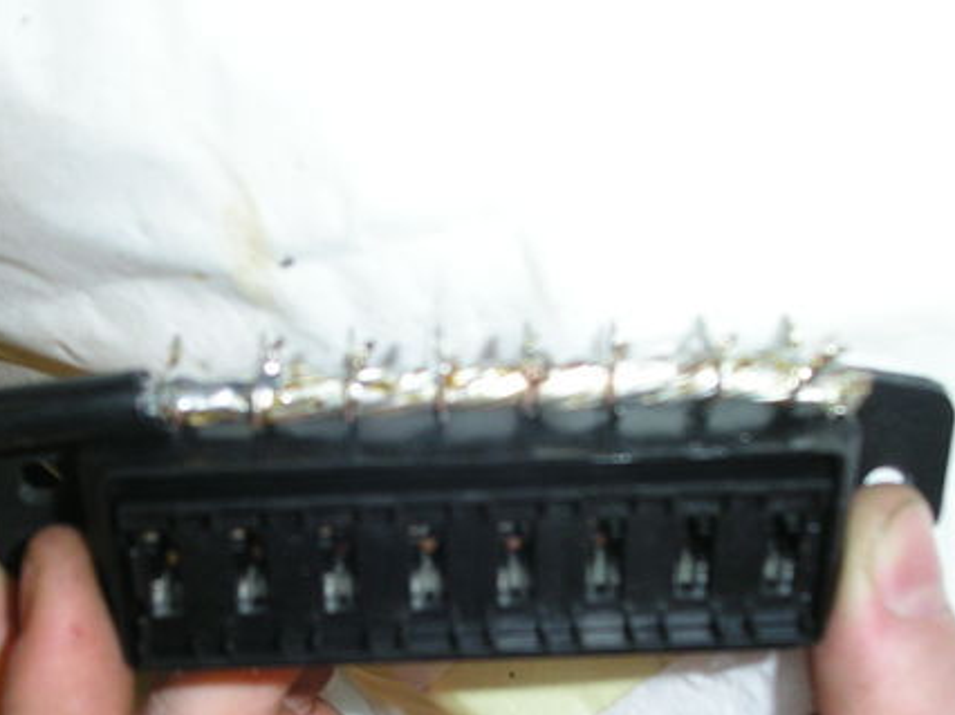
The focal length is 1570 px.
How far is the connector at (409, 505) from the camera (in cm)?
22.8
